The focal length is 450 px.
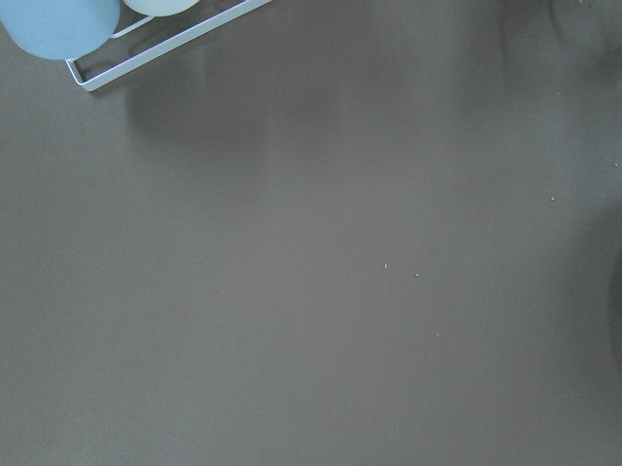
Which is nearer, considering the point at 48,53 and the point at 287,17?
the point at 48,53

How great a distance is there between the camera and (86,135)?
1.269 feet

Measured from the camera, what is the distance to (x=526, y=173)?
380 millimetres

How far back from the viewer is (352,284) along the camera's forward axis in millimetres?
376

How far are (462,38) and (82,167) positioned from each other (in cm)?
34.4

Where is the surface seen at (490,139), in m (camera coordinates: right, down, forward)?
(0.151, -0.082, 0.382)

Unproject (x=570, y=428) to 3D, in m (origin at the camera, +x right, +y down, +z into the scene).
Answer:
(0.211, 0.157, 0.366)

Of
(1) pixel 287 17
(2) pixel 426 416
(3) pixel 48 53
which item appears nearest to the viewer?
(3) pixel 48 53

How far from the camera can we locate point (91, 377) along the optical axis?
373mm

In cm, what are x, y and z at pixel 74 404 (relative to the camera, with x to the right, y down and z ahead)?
(-19.6, 13.9, 37.2)

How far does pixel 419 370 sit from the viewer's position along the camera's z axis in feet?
1.215

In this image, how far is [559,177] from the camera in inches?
14.94

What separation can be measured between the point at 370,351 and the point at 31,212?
0.309m

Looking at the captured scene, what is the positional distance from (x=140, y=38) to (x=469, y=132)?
0.965 feet

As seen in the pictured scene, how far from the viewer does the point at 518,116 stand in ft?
1.257

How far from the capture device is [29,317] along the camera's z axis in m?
0.377

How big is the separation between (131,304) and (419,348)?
24.1 cm

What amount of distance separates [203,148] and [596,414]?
1.287 feet

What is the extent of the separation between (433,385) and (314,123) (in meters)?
0.240

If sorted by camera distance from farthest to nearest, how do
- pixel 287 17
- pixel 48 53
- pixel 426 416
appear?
pixel 287 17
pixel 426 416
pixel 48 53

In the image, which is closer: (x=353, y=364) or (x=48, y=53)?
(x=48, y=53)

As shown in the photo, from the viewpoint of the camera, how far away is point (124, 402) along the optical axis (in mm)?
371
